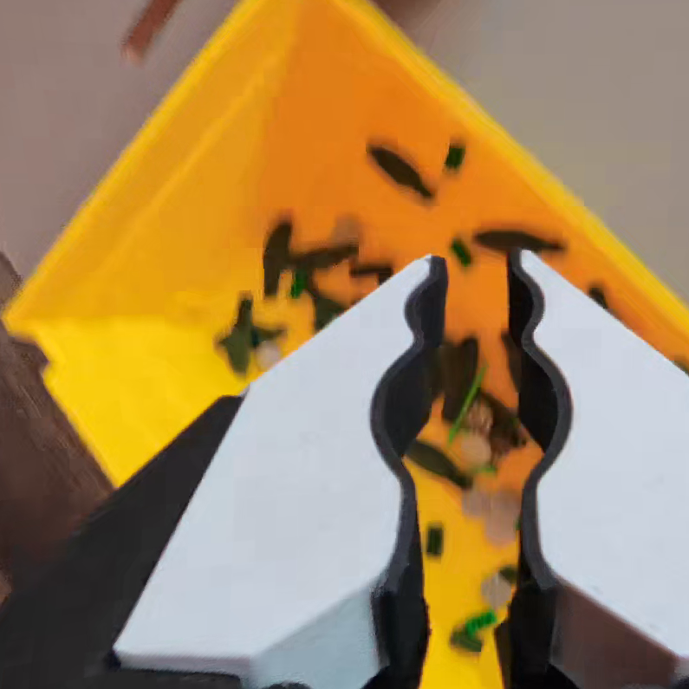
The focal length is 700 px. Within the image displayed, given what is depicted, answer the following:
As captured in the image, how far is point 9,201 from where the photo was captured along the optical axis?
0.50m

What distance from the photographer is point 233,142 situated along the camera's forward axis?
33.2 centimetres

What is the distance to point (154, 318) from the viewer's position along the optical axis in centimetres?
40.2

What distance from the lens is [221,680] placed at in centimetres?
6.7

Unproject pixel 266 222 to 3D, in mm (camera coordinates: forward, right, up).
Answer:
(391, -38, 67)

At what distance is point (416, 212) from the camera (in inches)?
13.94

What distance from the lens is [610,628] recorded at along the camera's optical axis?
2.51 inches

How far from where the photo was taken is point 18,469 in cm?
159.6

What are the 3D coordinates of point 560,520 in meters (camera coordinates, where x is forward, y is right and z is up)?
(0.074, 0.024, -0.019)

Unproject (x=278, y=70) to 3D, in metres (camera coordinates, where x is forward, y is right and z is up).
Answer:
(0.312, -0.025, 0.120)

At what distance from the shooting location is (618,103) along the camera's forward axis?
0.30 m

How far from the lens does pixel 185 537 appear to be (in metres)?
0.08
